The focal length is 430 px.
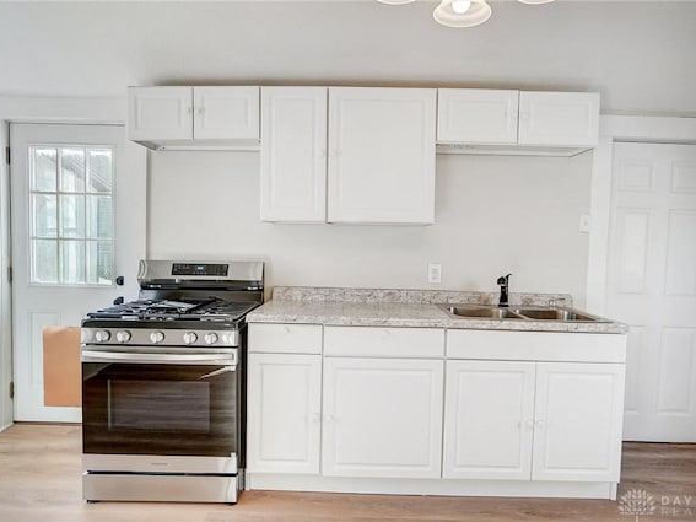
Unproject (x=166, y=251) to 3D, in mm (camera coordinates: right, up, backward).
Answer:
(-1170, 64, -2833)

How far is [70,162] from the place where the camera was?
292 cm

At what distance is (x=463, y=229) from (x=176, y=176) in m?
1.87

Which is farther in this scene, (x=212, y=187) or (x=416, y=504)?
(x=212, y=187)

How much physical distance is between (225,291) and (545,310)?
198 cm

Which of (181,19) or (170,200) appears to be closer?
(181,19)

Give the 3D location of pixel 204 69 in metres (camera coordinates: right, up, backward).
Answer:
(-0.83, 1.10, -2.52)

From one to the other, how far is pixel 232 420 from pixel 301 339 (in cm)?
51

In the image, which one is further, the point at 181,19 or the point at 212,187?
the point at 212,187

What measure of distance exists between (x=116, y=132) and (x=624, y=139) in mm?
3271

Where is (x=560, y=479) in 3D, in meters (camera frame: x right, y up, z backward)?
(1.08, -1.11, -2.16)

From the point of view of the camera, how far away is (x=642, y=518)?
207 cm

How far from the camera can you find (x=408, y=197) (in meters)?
2.40

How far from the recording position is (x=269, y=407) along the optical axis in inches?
86.8

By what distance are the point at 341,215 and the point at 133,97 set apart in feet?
4.36

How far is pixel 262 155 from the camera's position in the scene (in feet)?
7.97

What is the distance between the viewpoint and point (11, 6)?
2325 millimetres

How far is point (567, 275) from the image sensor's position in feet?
8.93

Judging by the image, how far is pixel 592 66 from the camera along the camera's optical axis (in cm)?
238

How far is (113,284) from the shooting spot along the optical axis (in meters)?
2.93

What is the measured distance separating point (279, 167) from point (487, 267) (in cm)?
143
